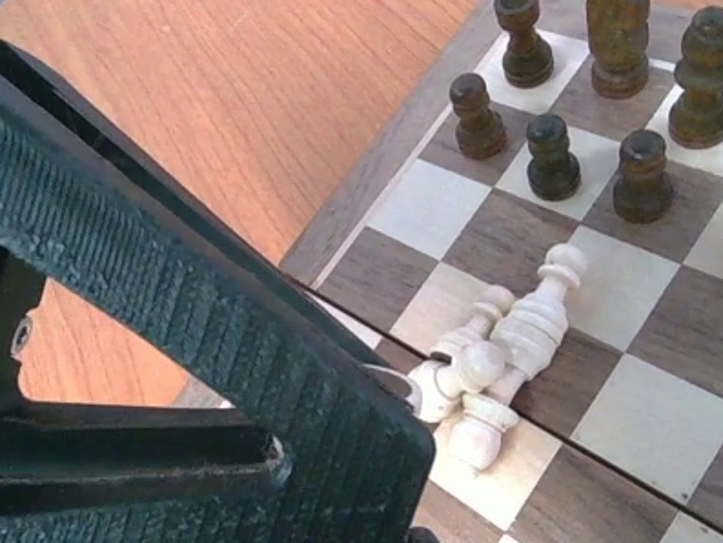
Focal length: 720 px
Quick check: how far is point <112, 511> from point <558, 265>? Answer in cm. It's about 15 centimetres.
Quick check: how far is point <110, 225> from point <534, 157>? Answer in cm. It's about 17 centimetres.
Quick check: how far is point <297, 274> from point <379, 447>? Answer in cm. It's about 17 centimetres.
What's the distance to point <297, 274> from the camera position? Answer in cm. 24 centimetres, roughly.
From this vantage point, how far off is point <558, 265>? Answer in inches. 8 inches from the camera.
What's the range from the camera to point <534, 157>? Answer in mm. Estimated at 211 millimetres.
